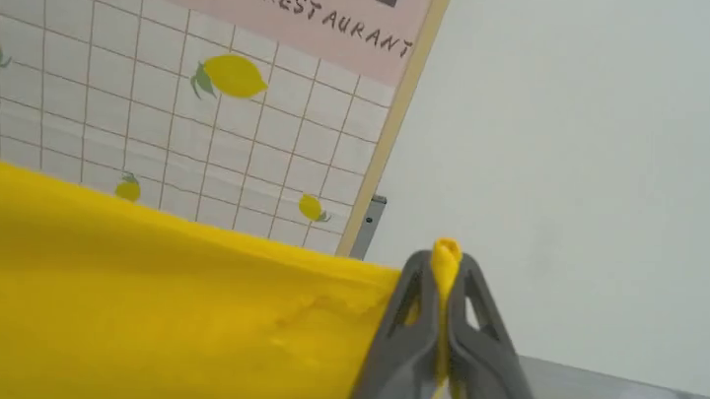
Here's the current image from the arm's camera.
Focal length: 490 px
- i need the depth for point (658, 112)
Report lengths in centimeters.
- Roughly 76.7cm.
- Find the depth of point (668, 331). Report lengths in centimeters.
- Roughly 101.3cm.
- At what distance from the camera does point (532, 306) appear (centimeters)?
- Roughly 98.2cm.
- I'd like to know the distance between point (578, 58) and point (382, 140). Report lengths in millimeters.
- Roughly 354mm.
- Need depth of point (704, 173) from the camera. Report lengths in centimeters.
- Roughly 82.0cm.
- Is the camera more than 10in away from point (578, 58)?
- Yes.
